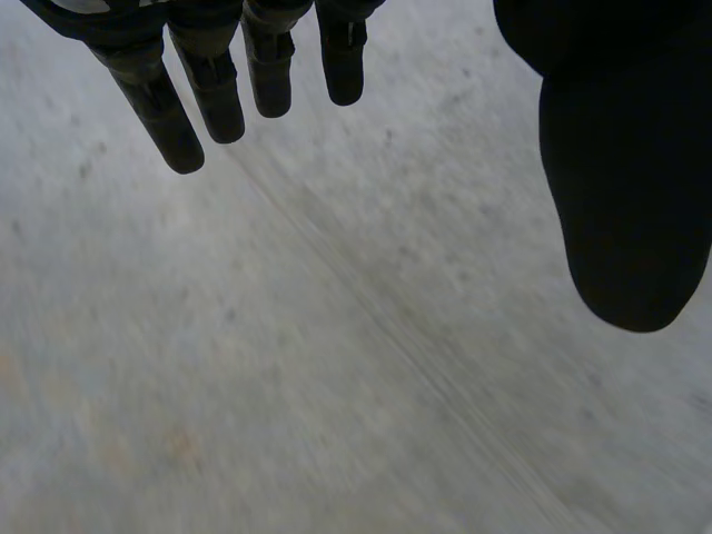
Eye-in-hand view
> Please tell me the depth of the point at <76, 357> as seen from the camera. In cm, please. Answer in JSON.
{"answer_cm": 46.3}
> Does the point at <447, 23> fall at a range of less than 33 cm from the camera? Answer in JSON.
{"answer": false}
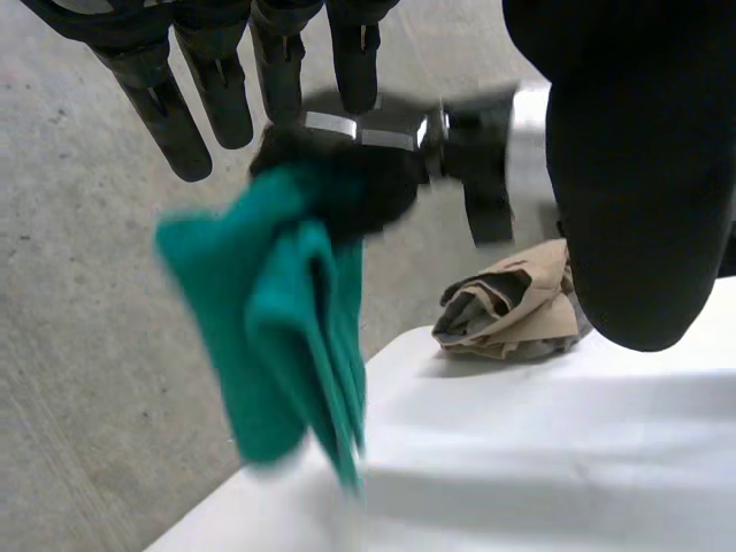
> Please tell me the depth of the point at <626, 373> as seen from the camera. In cm, please. Answer in JSON.
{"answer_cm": 50.5}
> Does the point at <419, 526> fall at a range of less than 30 cm from the camera? Answer in JSON.
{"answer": false}
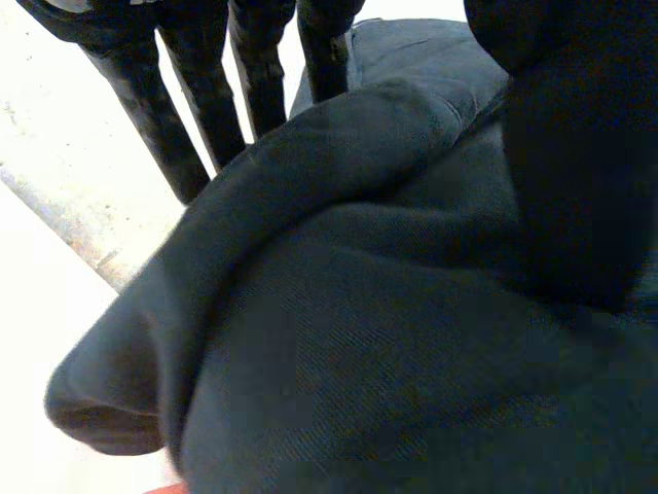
> Please tell me the depth of the point at <2, 349> as seen from the camera. In cm, please. Answer in JSON.
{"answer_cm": 34.2}
> Does the point at <137, 250> fall at a range of less than 56 cm from the camera? Answer in JSON.
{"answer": true}
